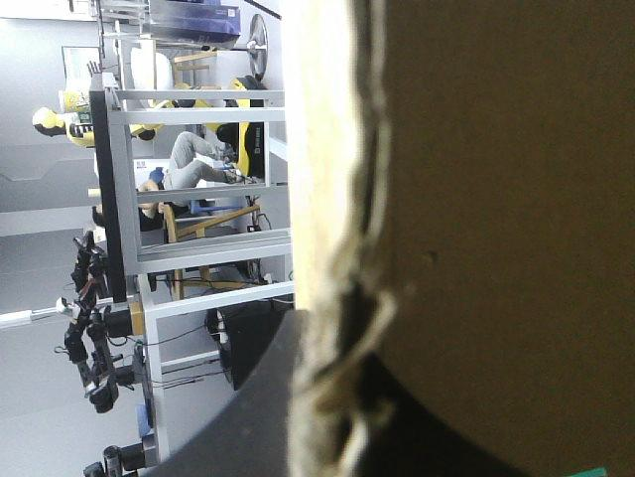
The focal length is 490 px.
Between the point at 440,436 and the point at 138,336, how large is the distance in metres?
2.49

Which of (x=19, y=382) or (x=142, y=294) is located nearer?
(x=142, y=294)

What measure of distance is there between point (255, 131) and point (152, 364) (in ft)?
8.33

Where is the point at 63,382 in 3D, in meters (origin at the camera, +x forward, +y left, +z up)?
(3.103, 1.568, -1.051)

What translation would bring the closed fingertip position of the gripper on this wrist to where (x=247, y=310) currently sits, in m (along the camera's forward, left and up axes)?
(2.501, 0.355, -0.483)

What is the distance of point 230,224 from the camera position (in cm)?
510.0

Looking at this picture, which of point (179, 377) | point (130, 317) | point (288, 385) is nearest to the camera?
point (288, 385)

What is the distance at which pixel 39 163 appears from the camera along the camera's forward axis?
506.1cm

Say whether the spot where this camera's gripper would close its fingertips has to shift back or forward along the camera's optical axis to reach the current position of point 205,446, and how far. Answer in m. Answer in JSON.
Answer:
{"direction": "back", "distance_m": 0.055}

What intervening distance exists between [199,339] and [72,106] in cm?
160.4

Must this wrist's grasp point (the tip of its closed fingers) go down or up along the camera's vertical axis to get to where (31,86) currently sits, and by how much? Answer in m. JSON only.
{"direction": "up", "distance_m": 1.244}

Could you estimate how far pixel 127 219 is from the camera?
81.29 inches

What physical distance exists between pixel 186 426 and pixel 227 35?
7.102 ft

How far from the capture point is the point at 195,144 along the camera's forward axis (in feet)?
17.62

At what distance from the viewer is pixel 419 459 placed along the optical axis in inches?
2.38

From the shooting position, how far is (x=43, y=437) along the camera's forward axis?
8.962 feet

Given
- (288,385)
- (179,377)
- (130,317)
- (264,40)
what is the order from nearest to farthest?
(288,385), (130,317), (179,377), (264,40)

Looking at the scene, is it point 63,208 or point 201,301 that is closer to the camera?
point 201,301

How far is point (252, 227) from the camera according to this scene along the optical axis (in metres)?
4.89

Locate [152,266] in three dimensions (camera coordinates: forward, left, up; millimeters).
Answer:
(2209, 724, -236)

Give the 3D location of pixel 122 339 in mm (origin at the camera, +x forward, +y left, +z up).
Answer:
(2327, 900, -589)

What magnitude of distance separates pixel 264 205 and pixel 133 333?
8.240ft

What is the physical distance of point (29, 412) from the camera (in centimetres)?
289.1

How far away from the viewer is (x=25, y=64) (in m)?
4.67

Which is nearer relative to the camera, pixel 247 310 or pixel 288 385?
pixel 288 385

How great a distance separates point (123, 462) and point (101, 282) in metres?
0.87

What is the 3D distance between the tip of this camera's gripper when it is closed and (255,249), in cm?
239.5
